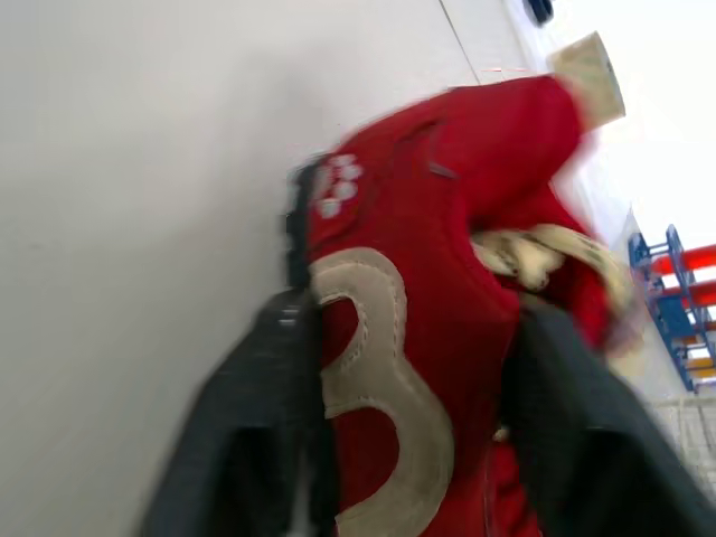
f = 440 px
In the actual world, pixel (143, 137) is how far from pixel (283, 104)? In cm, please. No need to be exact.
5 centimeters.
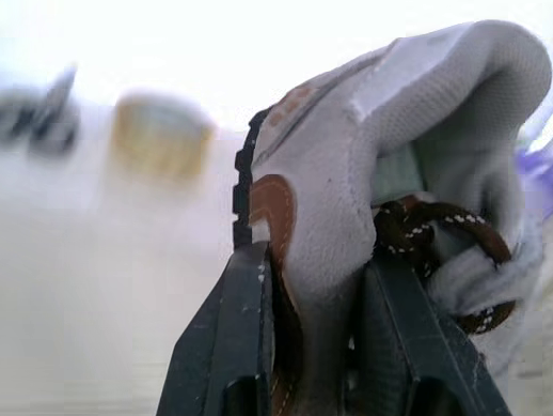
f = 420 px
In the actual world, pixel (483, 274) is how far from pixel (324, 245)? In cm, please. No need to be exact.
3 centimeters.
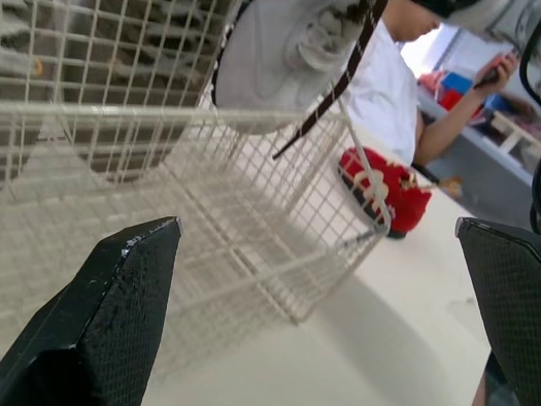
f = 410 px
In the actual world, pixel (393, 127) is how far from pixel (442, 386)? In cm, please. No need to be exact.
79 centimeters.
